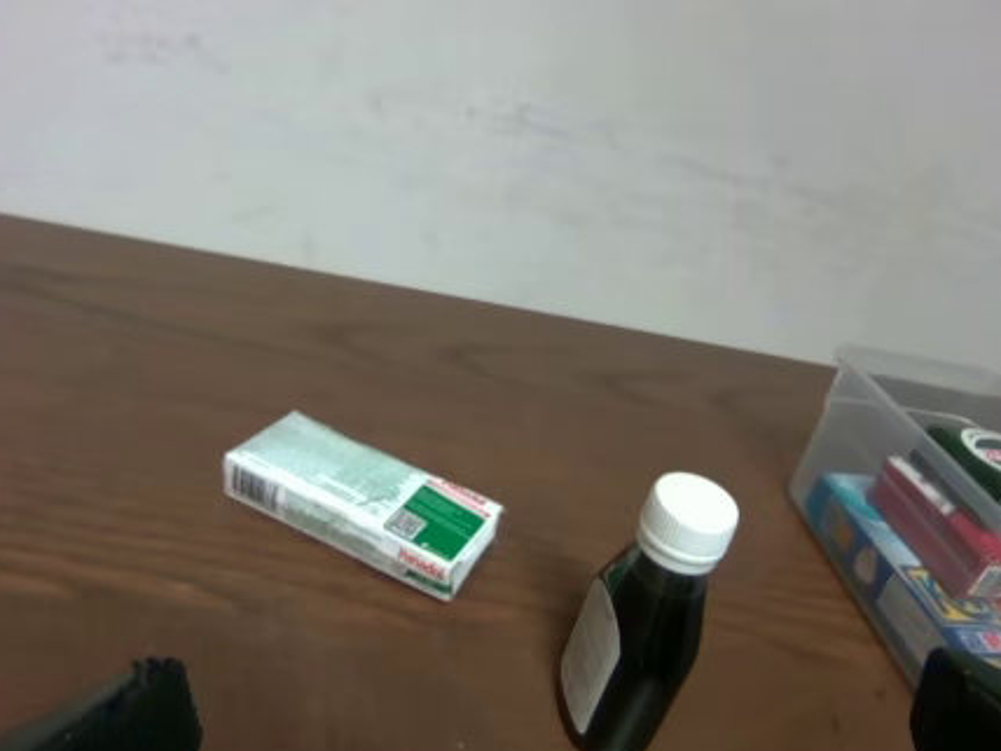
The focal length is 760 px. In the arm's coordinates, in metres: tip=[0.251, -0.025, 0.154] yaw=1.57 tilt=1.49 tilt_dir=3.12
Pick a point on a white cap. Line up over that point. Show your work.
White cap: at (688, 518)
Spot straight below the gripper: below the image
Error right in the image: about 0.066 m
Error up in the image: about 0.128 m
Image right, in the arm's axes = (cos(yaw), sin(yaw)) = (cos(1.57), sin(1.57)) = (0.001, 1.000)
Image up, in the arm's axes = (-sin(yaw), cos(yaw)) = (-1.000, 0.001)
Move = error right * image right + error up * image up = 0.066 * (0.001, 1.000) + 0.128 * (-1.000, 0.001) = (-0.128, 0.066) m
Goal = tip + move = (0.251, -0.025) + (-0.128, 0.066) = (0.123, 0.041) m
Distance to move = sqrt((-0.128)^2 + 0.066^2) = 0.144 m
Lined up already (within 0.02 m)? 0.144 >= 0.02, so no
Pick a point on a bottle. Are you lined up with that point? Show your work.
Bottle: at (637, 632)
Spot straight below the gripper: below the image
Error right in the image: about 0.064 m
Error up in the image: about 0.122 m
Image right, in the arm's axes = (cos(yaw), sin(yaw)) = (cos(1.57), sin(1.57)) = (0.001, 1.000)
Image up, in the arm's axes = (-sin(yaw), cos(yaw)) = (-1.000, 0.001)
Move = error right * image right + error up * image up = 0.064 * (0.001, 1.000) + 0.122 * (-1.000, 0.001) = (-0.122, 0.064) m
Goal = tip + move = (0.251, -0.025) + (-0.122, 0.064) = (0.129, 0.039) m
Distance to move = sqrt((-0.122)^2 + 0.064^2) = 0.138 m
Lined up (within 0.02 m)? 0.138 >= 0.02, so no
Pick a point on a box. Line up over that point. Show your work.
Box: at (387, 513)
Spot straight below the gripper: below the image
Error right in the image: about -0.030 m
Error up in the image: about 0.201 m
Image right, in the arm's axes = (cos(yaw), sin(yaw)) = (cos(1.57), sin(1.57)) = (0.001, 1.000)
Image up, in the arm's axes = (-sin(yaw), cos(yaw)) = (-1.000, 0.001)
Move = error right * image right + error up * image up = -0.030 * (0.001, 1.000) + 0.201 * (-1.000, 0.001) = (-0.201, -0.030) m
Goal = tip + move = (0.251, -0.025) + (-0.201, -0.030) = (0.050, -0.055) m
Distance to move = sqrt((-0.201)^2 + (-0.030)^2) = 0.203 m
Lined up already (within 0.02 m)? 0.203 >= 0.02, so no
